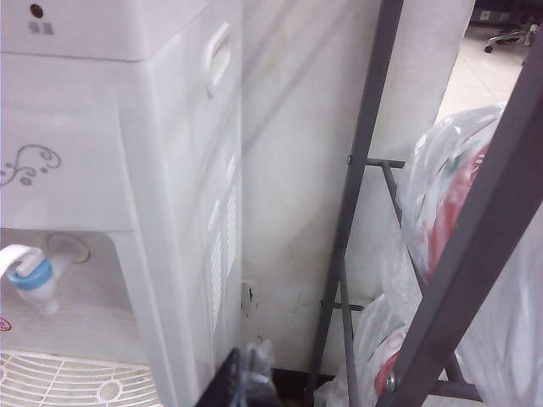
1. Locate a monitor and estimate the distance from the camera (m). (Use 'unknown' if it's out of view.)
unknown
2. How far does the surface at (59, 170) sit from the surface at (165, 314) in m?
0.131 metres.
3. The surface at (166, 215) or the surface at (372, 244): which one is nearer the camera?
The surface at (166, 215).
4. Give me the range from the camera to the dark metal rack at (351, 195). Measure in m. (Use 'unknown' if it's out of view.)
0.527 metres.
